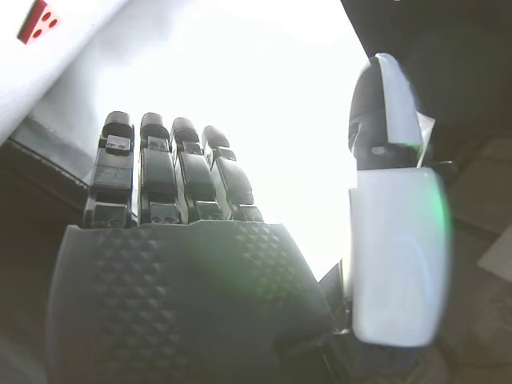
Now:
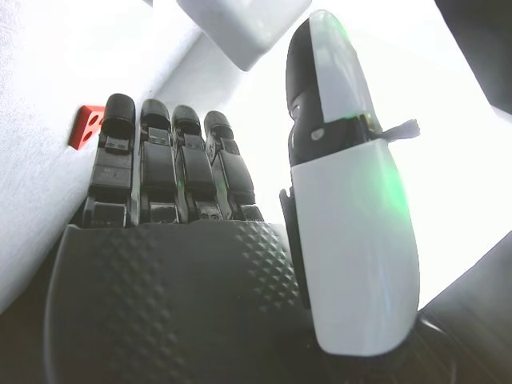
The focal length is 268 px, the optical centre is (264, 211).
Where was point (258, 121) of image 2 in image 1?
[195, 74]
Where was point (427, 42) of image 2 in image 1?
[334, 25]
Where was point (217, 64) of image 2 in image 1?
[157, 15]
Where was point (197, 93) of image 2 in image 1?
[137, 39]
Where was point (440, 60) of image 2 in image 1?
[344, 42]
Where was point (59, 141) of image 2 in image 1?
[12, 25]
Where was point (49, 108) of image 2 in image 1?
out of view
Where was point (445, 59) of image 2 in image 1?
[347, 41]
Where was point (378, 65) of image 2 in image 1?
[297, 38]
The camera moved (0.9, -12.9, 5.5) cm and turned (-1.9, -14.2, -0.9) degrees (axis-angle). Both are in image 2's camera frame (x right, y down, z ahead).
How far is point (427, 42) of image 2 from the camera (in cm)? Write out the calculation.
In image 1: (334, 25)
Lens distortion: too large to triangulate
Depth by eye ≈ 45.6 cm
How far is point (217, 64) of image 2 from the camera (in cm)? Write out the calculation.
In image 1: (157, 15)
Lens distortion: too large to triangulate
Depth by eye ≈ 42.9 cm
